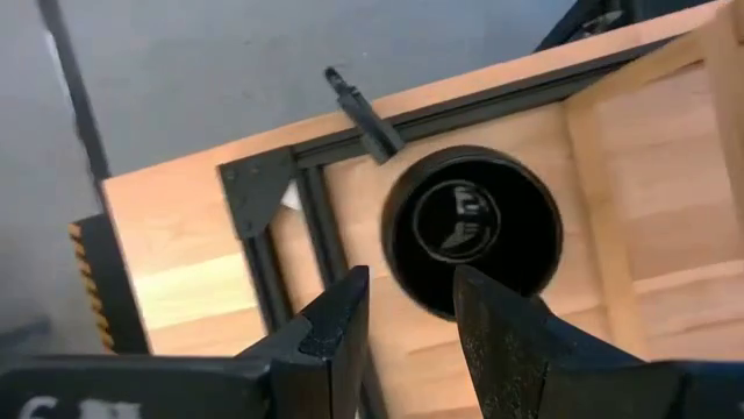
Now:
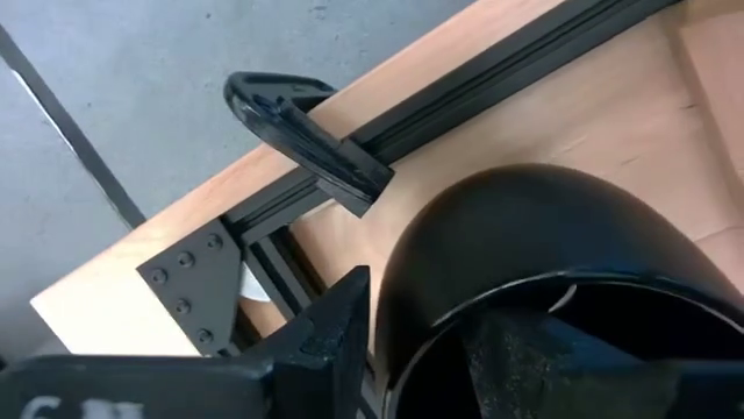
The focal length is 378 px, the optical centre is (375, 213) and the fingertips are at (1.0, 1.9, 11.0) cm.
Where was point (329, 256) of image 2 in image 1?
[344, 196]
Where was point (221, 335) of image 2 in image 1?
[257, 228]
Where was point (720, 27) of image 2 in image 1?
[584, 119]
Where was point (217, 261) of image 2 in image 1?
[275, 174]
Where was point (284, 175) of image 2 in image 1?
[341, 131]
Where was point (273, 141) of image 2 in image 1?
[347, 105]
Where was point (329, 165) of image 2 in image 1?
[372, 130]
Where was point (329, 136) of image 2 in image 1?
[375, 115]
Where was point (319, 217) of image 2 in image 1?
[345, 169]
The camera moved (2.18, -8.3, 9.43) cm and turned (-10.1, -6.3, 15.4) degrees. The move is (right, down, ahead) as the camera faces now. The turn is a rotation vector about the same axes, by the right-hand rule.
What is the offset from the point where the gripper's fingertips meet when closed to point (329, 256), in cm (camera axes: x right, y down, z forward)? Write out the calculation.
Match in image 1: (344, 196)
Lens distortion: small
Corrected for the turn = (344, 196) rotated by (10.1, 6.3, -15.4) degrees = (373, 132)
Shift in y = 132 - 256 = -124 px
Pixels from centre = 132 - 213 = -81 px
Depth = (focal length · move down - pixels from centre · move ahead) / shift = (378 · (-8.3) - (-81) · 9.43) / (-124) = (-3137.4 - (-763.83)) / (-124) = -2373.57 / (-124) = 19.1 cm
Right of the camera = (x - centre x) · depth / focal length = (329 - 375) · 19.1 / 378 = -2.3 cm
Down from the camera = (y - centre y) · depth / focal length = (256 - 213) · 19.1 / 378 = 2.2 cm
From the fingertips = (right, down, depth) - fingertips = (-2.3, 2.2, 19.1) - (1.0, 1.9, 11.0) = (-3.3, 0.3, 8.1) cm
Between the fingers? no
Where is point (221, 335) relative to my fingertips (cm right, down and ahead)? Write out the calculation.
Match in image 1: (257, 228)
Lens distortion: small
Corrected for the turn = (257, 228) rotated by (10.1, 6.3, -15.4) degrees = (300, 187)
Shift in y = 187 - 335 = -148 px
Pixels from centre = 187 - 213 = -26 px
Depth = (focal length · move down - pixels from centre · move ahead) / shift = (378 · (-8.3) - (-26) · 9.43) / (-148) = (-3137.4 - (-245.18)) / (-148) = -2892.22 / (-148) = 19.5 cm
Right of the camera = (x - centre x) · depth / focal length = (221 - 375) · 19.5 / 378 = -7.9 cm
Down from the camera = (y - centre y) · depth / focal length = (335 - 213) · 19.5 / 378 = 6.3 cm
From the fingertips = (right, down, depth) - fingertips = (-7.9, 6.3, 19.5) - (1.0, 1.9, 11.0) = (-8.9, 4.4, 8.5) cm
Between the fingers? no
